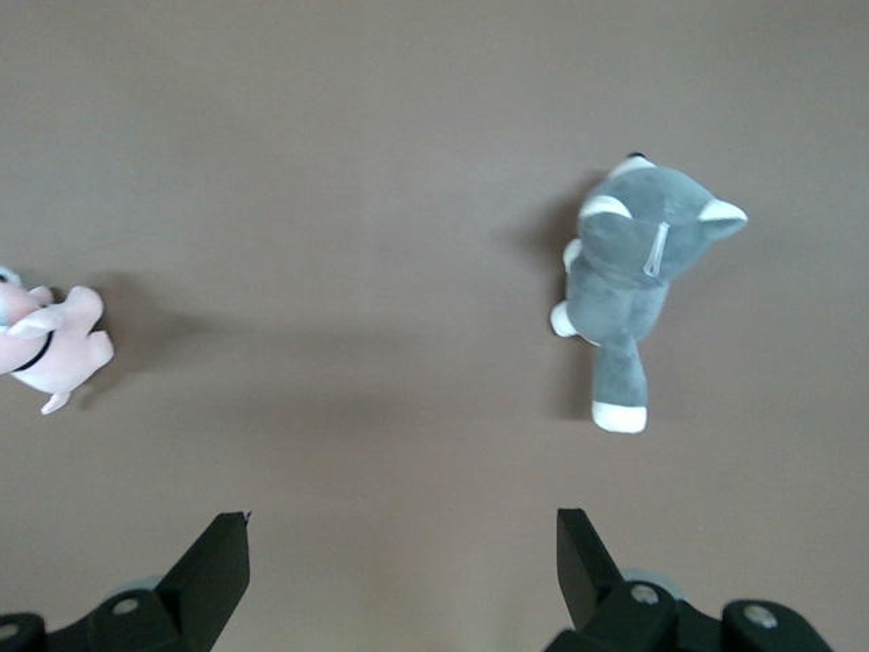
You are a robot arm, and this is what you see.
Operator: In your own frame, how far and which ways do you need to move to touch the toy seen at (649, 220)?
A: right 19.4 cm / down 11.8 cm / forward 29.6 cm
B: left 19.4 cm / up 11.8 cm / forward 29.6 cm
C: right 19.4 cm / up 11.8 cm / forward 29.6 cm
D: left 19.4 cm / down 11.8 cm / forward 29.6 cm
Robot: C: right 19.4 cm / up 11.8 cm / forward 29.6 cm
